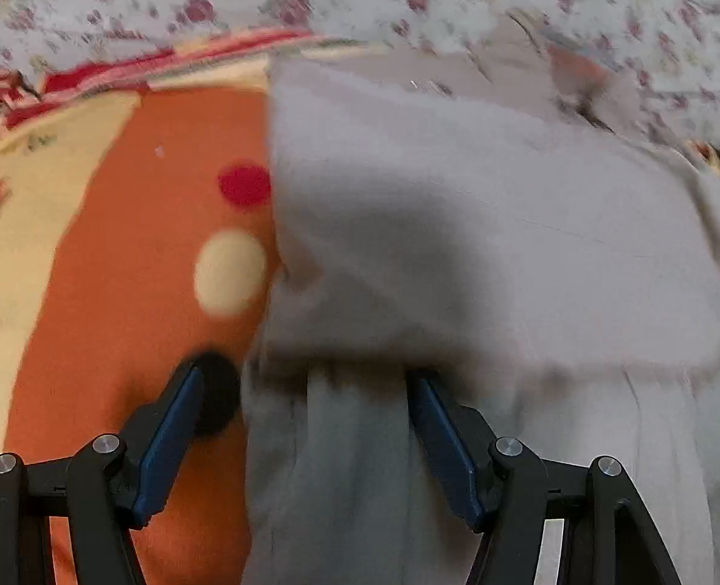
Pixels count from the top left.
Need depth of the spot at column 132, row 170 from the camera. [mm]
172 mm

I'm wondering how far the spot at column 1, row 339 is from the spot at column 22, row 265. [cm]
4.0 cm

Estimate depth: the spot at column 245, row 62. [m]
0.231 m

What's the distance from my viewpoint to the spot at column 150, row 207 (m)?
0.160 m

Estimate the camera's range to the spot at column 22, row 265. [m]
0.129 m

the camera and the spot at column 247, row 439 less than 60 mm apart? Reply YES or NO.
NO

